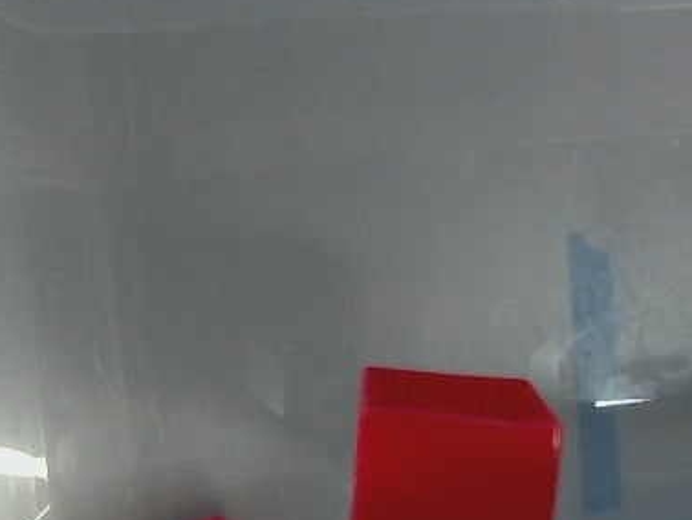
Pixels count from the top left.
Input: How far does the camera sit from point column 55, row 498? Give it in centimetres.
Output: 21.7 centimetres
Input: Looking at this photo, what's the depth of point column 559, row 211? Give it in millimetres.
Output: 205 millimetres
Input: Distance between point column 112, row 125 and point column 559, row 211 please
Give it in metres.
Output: 0.109 metres
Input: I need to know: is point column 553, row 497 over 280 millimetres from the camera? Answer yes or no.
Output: no
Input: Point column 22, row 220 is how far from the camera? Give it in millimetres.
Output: 210 millimetres
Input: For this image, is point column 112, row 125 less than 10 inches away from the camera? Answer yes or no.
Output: yes
